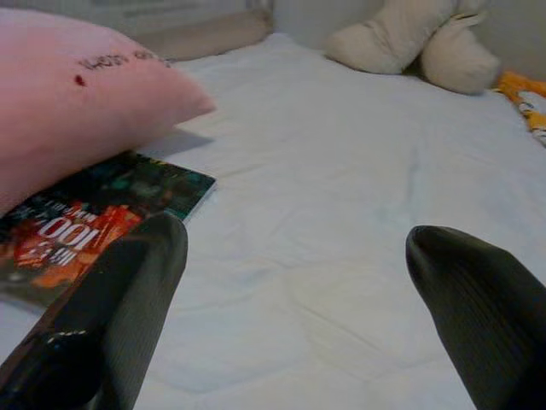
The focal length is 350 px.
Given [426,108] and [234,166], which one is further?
[426,108]

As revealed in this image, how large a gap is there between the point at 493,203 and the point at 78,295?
53.7 cm

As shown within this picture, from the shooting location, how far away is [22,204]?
1.047ft

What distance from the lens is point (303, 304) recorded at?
0.29m

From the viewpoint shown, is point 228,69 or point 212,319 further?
point 228,69

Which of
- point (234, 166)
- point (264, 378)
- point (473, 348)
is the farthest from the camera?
point (234, 166)

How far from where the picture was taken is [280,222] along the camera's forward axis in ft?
1.23

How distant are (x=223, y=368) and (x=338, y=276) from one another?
134mm

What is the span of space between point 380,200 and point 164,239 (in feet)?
1.29

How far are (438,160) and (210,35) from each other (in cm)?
64.8

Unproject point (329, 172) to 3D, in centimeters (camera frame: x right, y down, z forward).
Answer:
(7.9, -4.2, 48.0)

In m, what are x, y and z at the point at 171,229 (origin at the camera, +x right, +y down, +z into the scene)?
(-0.027, 0.007, 0.091)

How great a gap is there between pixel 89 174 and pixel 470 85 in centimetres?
93.3

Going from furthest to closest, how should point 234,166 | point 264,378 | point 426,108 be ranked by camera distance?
1. point 426,108
2. point 234,166
3. point 264,378

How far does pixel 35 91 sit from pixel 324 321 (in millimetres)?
300

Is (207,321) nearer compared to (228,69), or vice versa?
(207,321)

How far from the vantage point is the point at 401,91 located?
839mm

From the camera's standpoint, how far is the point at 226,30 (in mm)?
950

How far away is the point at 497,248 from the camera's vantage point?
0.08 meters

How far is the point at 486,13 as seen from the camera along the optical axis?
914mm

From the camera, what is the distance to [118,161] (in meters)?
0.40

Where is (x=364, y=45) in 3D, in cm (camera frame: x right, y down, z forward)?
(25.4, -43.3, 95.2)

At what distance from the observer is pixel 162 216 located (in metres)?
0.10
